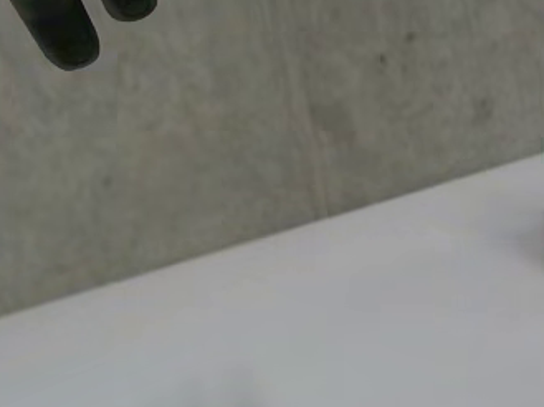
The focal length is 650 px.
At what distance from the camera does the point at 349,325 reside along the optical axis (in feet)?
1.579

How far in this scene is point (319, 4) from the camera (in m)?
0.667

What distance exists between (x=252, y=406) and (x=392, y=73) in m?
0.421

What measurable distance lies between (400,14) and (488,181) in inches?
8.16

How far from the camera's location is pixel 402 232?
0.625 meters

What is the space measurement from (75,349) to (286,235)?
244mm

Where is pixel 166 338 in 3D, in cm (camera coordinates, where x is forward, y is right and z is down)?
(52.9, -8.4, 10.9)

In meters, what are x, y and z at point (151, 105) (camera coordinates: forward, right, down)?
(0.650, -0.117, -0.096)

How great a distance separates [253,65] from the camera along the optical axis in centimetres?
66.4

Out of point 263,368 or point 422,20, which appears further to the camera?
point 422,20

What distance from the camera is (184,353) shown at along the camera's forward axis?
49.7 centimetres

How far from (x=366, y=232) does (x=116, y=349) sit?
264 mm

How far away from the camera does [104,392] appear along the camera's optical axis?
46.8 centimetres

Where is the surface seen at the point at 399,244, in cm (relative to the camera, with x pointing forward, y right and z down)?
(60.0, 12.0, 3.8)

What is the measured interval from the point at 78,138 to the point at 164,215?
0.112 metres

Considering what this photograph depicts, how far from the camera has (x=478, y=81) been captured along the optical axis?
2.383ft

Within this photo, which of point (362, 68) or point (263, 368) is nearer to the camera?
point (263, 368)

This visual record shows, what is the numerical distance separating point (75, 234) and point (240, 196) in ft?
0.552

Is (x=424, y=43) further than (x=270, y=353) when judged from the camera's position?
Yes

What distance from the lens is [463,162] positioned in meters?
0.742

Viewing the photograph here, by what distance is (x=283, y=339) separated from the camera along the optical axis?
0.482 m
